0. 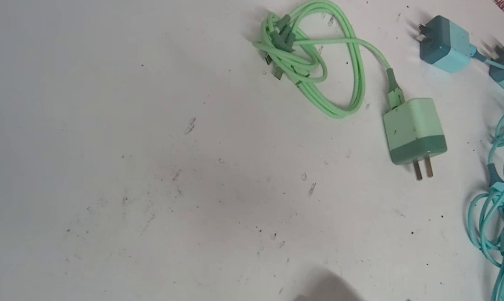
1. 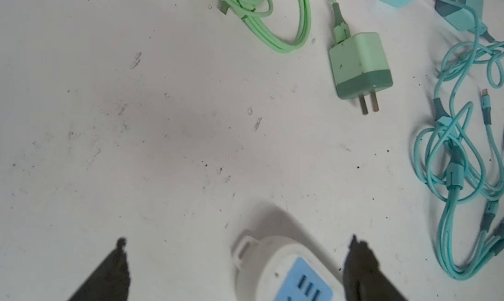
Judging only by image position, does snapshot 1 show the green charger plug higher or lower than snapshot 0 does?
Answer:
Higher
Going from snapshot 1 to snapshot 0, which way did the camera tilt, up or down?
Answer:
Up
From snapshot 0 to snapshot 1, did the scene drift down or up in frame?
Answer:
Up
